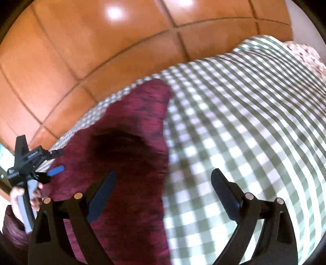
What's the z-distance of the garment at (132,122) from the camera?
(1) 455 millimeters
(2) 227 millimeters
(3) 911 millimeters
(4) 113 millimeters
(2) 227 millimeters
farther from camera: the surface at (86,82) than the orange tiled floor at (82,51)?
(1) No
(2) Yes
(2) Yes
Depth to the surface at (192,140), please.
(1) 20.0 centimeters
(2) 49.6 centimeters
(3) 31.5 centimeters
(1) 20.0 centimeters
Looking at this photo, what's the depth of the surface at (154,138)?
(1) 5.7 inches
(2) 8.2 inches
(2) 8.2 inches
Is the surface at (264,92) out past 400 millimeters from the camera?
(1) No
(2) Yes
(1) No
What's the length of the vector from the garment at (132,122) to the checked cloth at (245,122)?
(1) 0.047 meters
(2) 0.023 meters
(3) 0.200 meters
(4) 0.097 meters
(3) 0.200 meters
